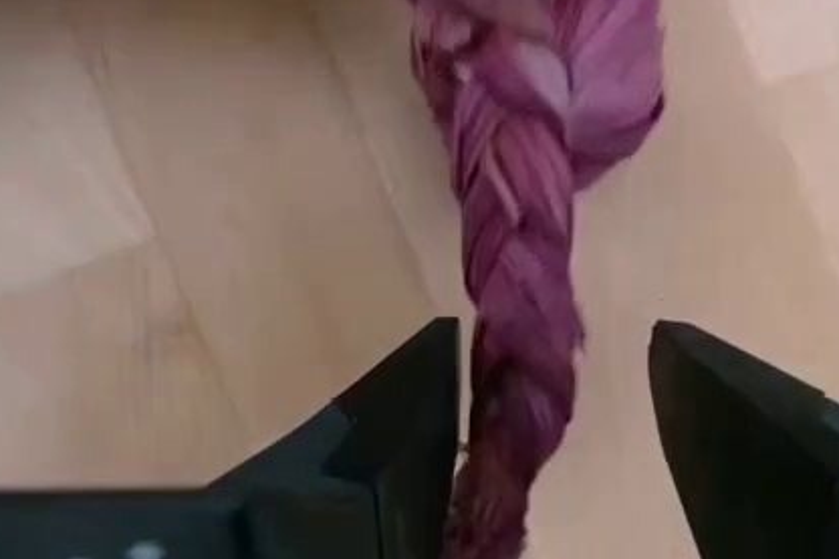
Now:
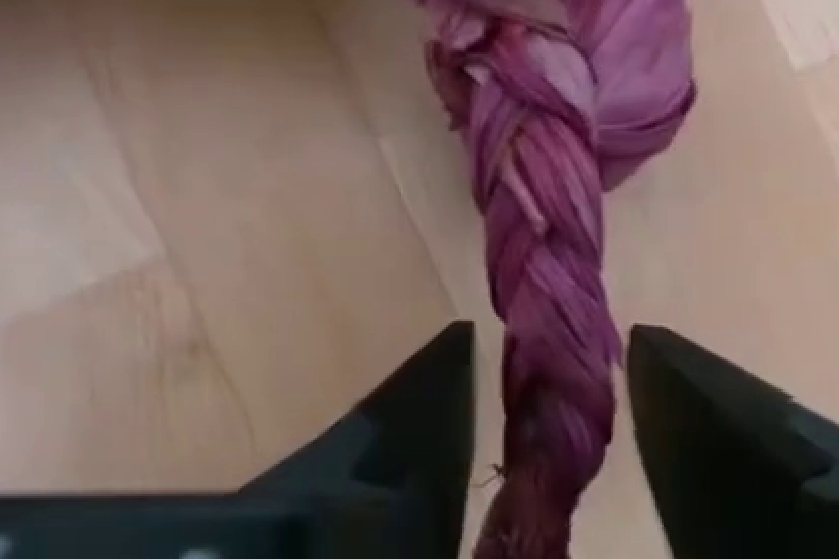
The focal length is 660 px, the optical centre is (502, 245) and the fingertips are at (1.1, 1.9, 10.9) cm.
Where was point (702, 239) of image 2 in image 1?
[668, 240]
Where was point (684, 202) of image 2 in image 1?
[654, 206]
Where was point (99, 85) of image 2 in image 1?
[93, 66]
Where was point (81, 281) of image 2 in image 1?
[70, 261]
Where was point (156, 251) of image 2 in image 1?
[145, 234]
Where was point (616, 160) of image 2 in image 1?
[589, 161]
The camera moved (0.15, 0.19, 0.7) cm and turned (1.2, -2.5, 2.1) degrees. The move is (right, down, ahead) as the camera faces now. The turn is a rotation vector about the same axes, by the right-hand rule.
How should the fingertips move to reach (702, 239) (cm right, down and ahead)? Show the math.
In image 1: (668, 240)
Lens distortion: small
Corrected for the turn = (668, 240) rotated by (-1.2, 2.5, -2.1) degrees = (699, 247)
Disparity in y = 247 - 239 = 8 px, too small to triangulate
Estimated depth ≈ 14.6 cm
Right of the camera = (x - centre x) · depth / focal length = (702 - 502) · 14.6 / 660 = 4.4 cm
Down from the camera = (y - centre y) · depth / focal length = (239 - 245) · 14.6 / 660 = -0.1 cm
From the fingertips = (right, down, depth) - fingertips = (4.4, -0.1, 14.6) - (1.1, 1.9, 10.9) = (3.3, -2.0, 3.7) cm
If I closed now, would that point be between the fingertips? no
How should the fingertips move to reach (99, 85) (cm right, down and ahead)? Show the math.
In image 1: (93, 66)
Lens distortion: small
Corrected for the turn = (93, 66) rotated by (-1.2, 2.5, -2.1) degrees = (128, 99)
Disparity in x = 128 - 99 = 29 px
Pixels from centre = 128 - 502 = -374 px
Depth = (focal length · move right - pixels from centre · move ahead) / disparity = (660 · 0.15 - (-374) · 0.7) / 29 = (99 - (-261.8)) / 29 = 360.8 / 29 = 12.4 cm
Right of the camera = (x - centre x) · depth / focal length = (99 - 502) · 12.4 / 660 = -7.6 cm
Down from the camera = (y - centre y) · depth / focal length = (85 - 245) · 12.4 / 660 = -3.0 cm
From the fingertips = (right, down, depth) - fingertips = (-7.6, -3.0, 12.4) - (1.1, 1.9, 10.9) = (-8.7, -4.9, 1.5) cm
If I closed now, would that point be between the fingertips? no
